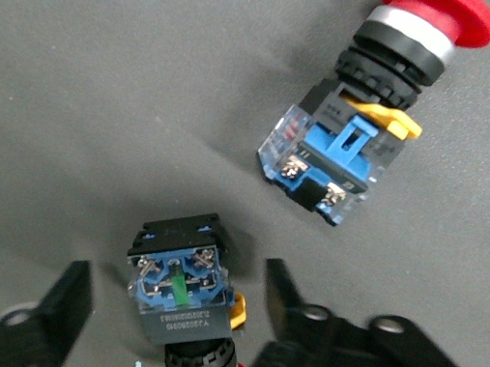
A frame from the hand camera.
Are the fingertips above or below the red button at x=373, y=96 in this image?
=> below
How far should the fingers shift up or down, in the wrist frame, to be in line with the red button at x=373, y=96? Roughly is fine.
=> 8 cm up
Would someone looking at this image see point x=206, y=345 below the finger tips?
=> yes
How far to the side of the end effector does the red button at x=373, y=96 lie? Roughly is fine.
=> 6 cm right
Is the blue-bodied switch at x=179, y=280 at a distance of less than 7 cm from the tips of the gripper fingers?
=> yes
